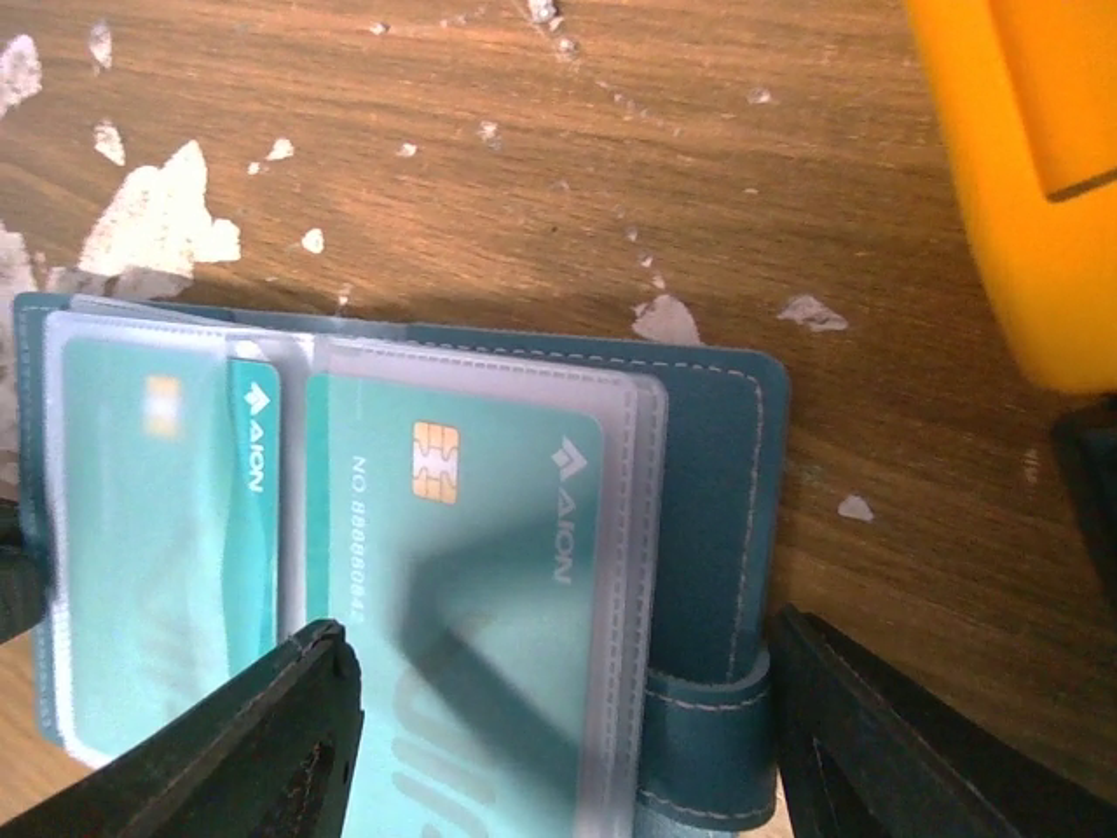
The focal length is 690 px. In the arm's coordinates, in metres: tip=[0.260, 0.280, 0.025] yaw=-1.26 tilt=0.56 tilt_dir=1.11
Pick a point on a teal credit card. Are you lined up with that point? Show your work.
Teal credit card: at (451, 501)
Where the gripper would land: (564, 656)
Error right in the picture ~ -0.014 m
Error up in the picture ~ 0.022 m
Picture right, in the arm's axes = (cos(yaw), sin(yaw)) = (cos(-1.26), sin(-1.26)) = (0.306, -0.952)
Picture up, in the arm's axes = (-sin(yaw), cos(yaw)) = (0.952, 0.306)
Move = error right * picture right + error up * picture up = -0.014 * (0.306, -0.952) + 0.022 * (0.952, 0.306) = (0.017, 0.020) m
Target = tip + move = (0.260, 0.280) + (0.017, 0.020) = (0.277, 0.300) m
Length of the move = sqrt(0.017**2 + 0.020**2) = 0.026 m
Lined up (within 0.02 m)? 0.026 >= 0.02, so no
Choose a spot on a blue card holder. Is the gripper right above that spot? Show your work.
Blue card holder: at (707, 749)
Where the gripper would land: (564, 656)
Error right in the picture ~ 0.020 m
Error up in the picture ~ -0.009 m
Picture right, in the arm's axes = (cos(yaw), sin(yaw)) = (cos(-1.26), sin(-1.26)) = (0.306, -0.952)
Picture up, in the arm's axes = (-sin(yaw), cos(yaw)) = (0.952, 0.306)
Move = error right * picture right + error up * picture up = 0.020 * (0.306, -0.952) + (-0.009) * (0.952, 0.306) = (-0.002, -0.022) m
Target = tip + move = (0.260, 0.280) + (-0.002, -0.022) = (0.258, 0.258) m
Length of the move = sqrt((-0.002)**2 + (-0.022)**2) = 0.022 m
Lined up (within 0.02 m)? 0.022 >= 0.02, so no
